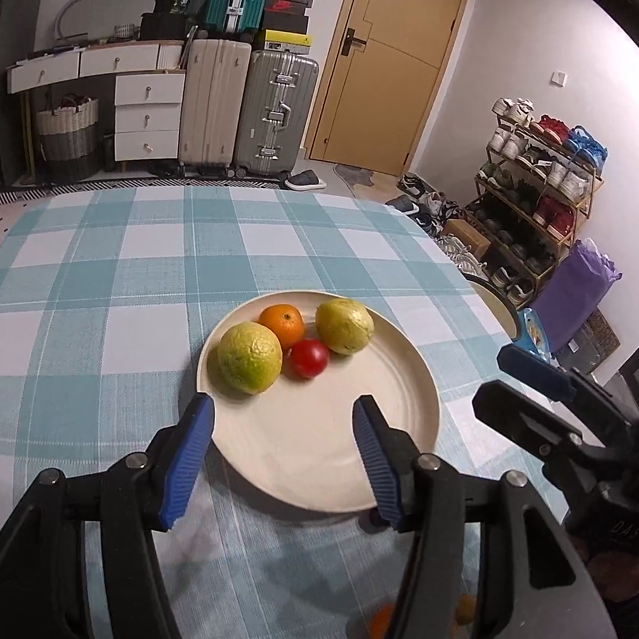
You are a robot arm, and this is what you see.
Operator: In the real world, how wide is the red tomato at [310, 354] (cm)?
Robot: 3.0
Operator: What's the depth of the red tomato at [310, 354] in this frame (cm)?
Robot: 23.8
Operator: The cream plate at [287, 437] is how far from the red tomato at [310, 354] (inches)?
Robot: 2.5
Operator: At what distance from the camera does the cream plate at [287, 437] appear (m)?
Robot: 0.214
